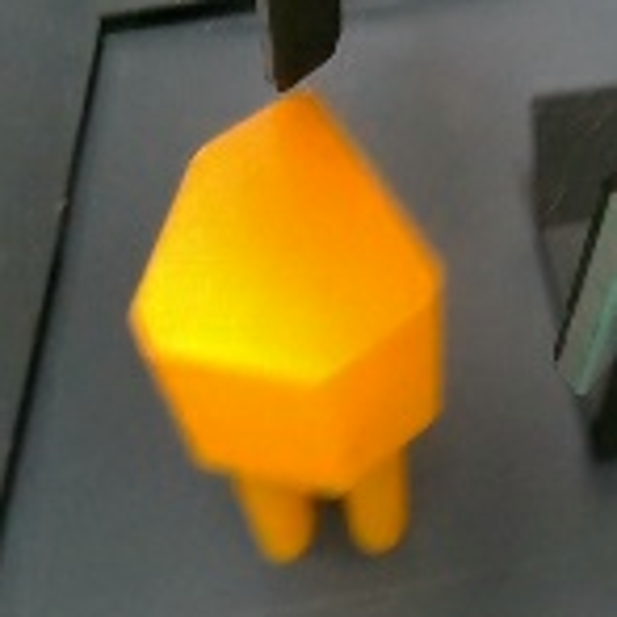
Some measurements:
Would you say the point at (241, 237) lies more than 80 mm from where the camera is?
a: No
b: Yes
b: Yes
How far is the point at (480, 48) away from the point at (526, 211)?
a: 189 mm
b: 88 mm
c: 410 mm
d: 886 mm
b: 88 mm
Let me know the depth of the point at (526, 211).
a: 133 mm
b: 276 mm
b: 276 mm
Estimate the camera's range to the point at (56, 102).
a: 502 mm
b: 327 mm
b: 327 mm
